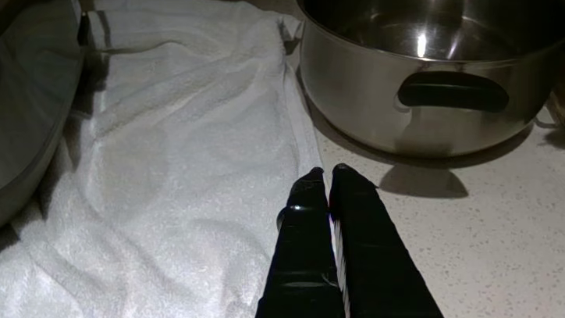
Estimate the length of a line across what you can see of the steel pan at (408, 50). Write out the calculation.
Actual span ≈ 22.4 cm
Edge pixels: (300, 50), (563, 50)
Apparent span = 563 - 300 = 263 px
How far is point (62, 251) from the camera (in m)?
0.379
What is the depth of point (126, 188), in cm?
43.9
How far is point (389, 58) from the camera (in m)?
0.391
